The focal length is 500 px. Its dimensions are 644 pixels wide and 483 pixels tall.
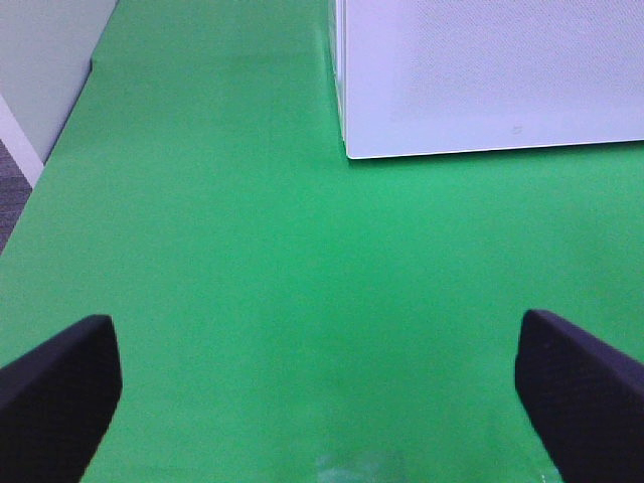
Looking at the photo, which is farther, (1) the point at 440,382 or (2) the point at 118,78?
(2) the point at 118,78

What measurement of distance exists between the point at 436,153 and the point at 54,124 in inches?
19.43

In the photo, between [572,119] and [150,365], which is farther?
[572,119]

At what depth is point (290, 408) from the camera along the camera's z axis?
0.378 m

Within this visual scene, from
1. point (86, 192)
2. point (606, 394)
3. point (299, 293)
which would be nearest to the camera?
point (606, 394)

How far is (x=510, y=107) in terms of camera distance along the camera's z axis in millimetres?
517

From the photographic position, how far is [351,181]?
1.806ft

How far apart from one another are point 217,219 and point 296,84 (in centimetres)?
27.1

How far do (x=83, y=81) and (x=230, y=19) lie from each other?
10.36 inches

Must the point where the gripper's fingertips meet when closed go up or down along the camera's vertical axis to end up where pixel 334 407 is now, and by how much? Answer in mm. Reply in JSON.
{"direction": "down", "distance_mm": 110}

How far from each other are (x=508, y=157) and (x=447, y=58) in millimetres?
150

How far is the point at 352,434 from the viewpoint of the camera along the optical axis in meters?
0.362

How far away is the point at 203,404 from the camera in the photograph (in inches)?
15.15

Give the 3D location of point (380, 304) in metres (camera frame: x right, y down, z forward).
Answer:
(0.054, 0.075, 0.437)

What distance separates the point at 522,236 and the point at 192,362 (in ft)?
1.063

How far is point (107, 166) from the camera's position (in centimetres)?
59.4

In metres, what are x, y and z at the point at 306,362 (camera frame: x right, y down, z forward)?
(-0.011, 0.116, 0.404)

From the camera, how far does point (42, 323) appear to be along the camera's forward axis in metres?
0.444

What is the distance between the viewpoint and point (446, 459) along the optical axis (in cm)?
34.7

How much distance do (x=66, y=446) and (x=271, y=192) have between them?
17.87 inches

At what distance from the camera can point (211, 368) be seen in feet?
1.329

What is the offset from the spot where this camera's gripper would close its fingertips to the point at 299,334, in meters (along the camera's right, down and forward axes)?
(-0.017, 0.066, 0.301)

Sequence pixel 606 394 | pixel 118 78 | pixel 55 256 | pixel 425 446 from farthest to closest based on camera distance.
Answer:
1. pixel 118 78
2. pixel 55 256
3. pixel 425 446
4. pixel 606 394

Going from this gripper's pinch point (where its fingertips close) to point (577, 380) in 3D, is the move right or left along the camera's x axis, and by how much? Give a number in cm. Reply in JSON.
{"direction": "right", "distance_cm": 5.0}

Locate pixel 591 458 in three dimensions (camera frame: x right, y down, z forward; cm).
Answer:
(5.1, 4.5, 9.5)

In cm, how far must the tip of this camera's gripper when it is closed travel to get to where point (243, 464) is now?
27.7
